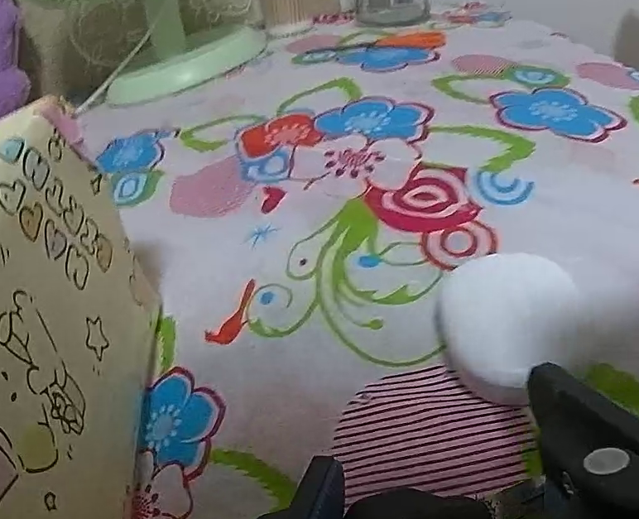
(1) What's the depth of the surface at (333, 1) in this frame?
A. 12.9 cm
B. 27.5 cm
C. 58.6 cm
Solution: C
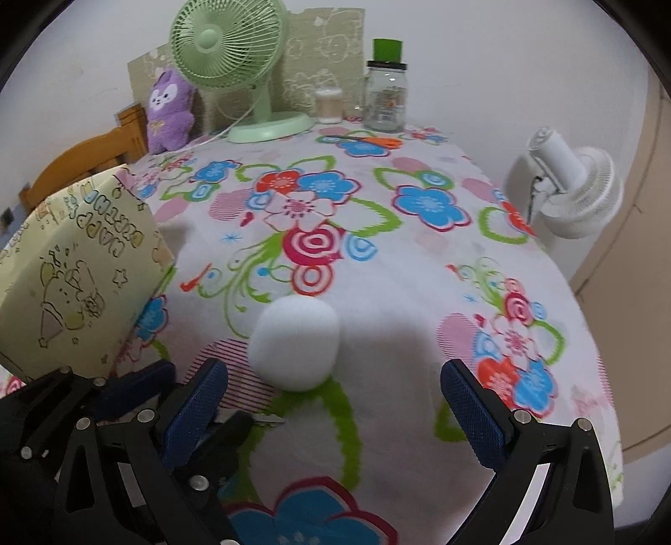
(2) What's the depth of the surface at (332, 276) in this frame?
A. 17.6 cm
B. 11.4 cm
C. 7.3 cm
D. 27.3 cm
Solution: A
